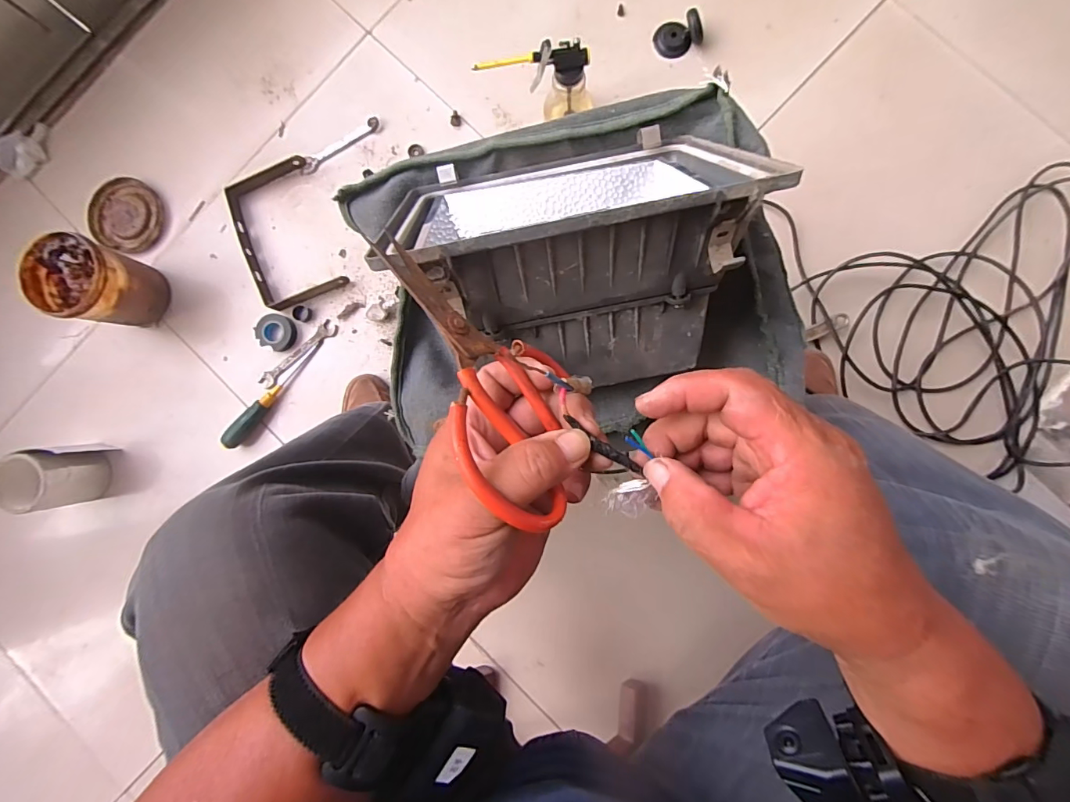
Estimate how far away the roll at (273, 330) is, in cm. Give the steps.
Edges: (254, 332), (297, 332)
Actual span across the line of sight ≈ 7.2 cm
Apparent span = 297 - 254 = 43 px
Focal length ≈ 460 px
Depth = focal length * actual span / apparent span = 460 * 7.2 / 43 = 77.0 cm
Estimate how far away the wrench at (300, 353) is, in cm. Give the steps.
Edges: (261, 384), (331, 326)
Actual span across the line of sight ≈ 15.4 cm
Apparent span = sqrt((331 - 261)^2 + (384 - 326)^2) = 91 px
Depth = focal length * actual span / apparent span = 460 * 15.4 / 91 = 77.8 cm
